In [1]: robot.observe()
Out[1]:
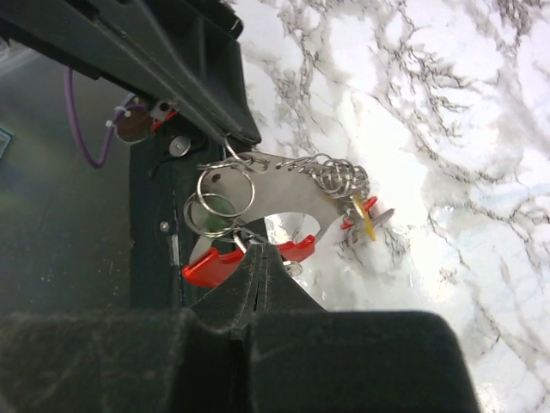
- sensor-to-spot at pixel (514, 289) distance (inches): 9.9
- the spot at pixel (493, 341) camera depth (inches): 9.6
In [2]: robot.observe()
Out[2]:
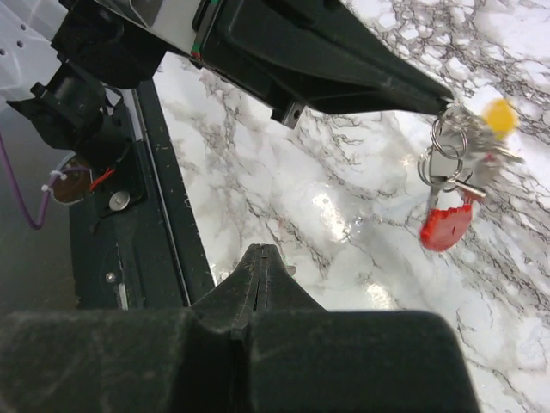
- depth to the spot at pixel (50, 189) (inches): 18.9
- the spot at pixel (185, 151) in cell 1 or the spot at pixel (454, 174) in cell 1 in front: spot at pixel (454, 174) in cell 1
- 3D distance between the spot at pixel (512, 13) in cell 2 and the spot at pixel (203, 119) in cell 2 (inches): 16.8
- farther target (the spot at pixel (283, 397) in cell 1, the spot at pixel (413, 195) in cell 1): spot at pixel (413, 195) in cell 1
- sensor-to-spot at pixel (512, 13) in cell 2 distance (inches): 16.8
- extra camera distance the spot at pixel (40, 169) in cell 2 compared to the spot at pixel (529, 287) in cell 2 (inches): 9.0
